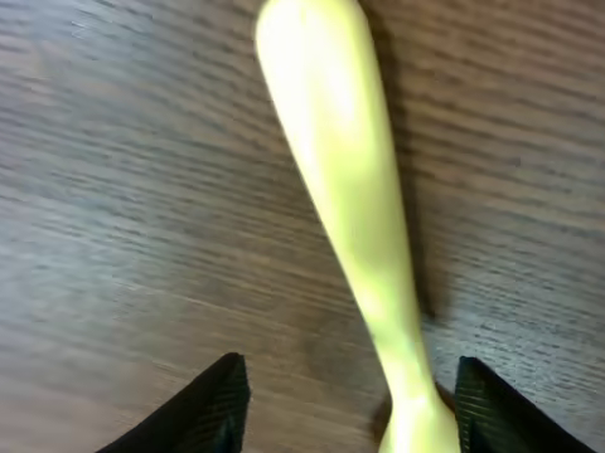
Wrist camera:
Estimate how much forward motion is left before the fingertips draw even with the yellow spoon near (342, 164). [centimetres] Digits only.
1.2

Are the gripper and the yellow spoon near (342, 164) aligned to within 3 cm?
No

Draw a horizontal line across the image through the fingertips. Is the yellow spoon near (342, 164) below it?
No

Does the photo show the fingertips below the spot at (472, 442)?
No

